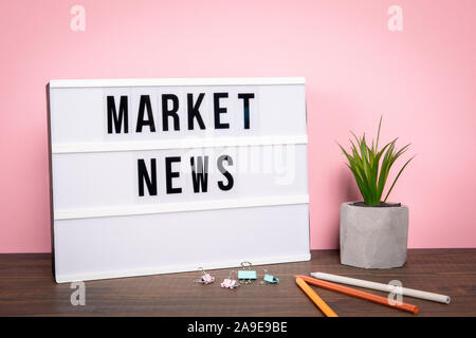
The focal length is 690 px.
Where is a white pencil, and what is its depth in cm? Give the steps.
Position in the image: (382, 287)
Edge pixels: (311, 274), (450, 300)
Span in pixels = sqrt((450 - 311)^2 + (300 - 274)^2) = 141 px
Actual span ≈ 15.0 cm
Depth = focal length * actual span / span in pixels = 690 * 15.0 / 141 = 73.4 cm
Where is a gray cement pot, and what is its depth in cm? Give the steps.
Position in the image: (373, 236)
Edge pixels: (341, 231), (406, 240)
Span in pixels = sqrt((406 - 341)^2 + (240 - 231)^2) = 66 px
Actual span ≈ 8.1 cm
Depth = focal length * actual span / span in pixels = 690 * 8.1 / 66 = 84.7 cm
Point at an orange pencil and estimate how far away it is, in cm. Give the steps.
Position in the image: (359, 294)
Edge pixels: (294, 276), (417, 311)
Span in pixels = sqrt((417 - 294)^2 + (311 - 276)^2) = 128 px
Actual span ≈ 12.7 cm
Depth = focal length * actual span / span in pixels = 690 * 12.7 / 128 = 68.5 cm
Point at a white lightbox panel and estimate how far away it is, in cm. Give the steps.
Position in the image: (186, 216)
Edge pixels: (53, 190), (305, 169)
Span in pixels = sqrt((305 - 53)^2 + (190 - 169)^2) = 253 px
Actual span ≈ 31.2 cm
Depth = focal length * actual span / span in pixels = 690 * 31.2 / 253 = 85.1 cm
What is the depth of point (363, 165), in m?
0.868
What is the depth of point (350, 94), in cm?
94.6
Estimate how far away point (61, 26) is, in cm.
93.0
